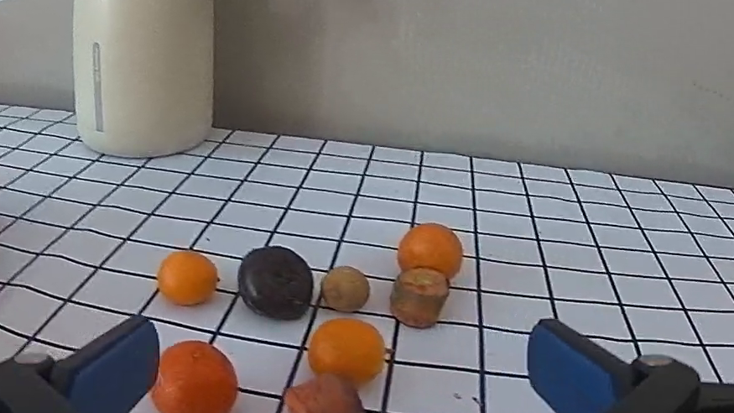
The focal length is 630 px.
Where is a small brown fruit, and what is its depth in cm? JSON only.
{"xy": [419, 295], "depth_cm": 33.8}
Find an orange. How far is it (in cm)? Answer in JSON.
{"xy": [195, 378], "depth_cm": 25.0}
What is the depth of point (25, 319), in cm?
31.6
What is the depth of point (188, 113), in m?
0.551
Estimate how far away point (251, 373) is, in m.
0.299
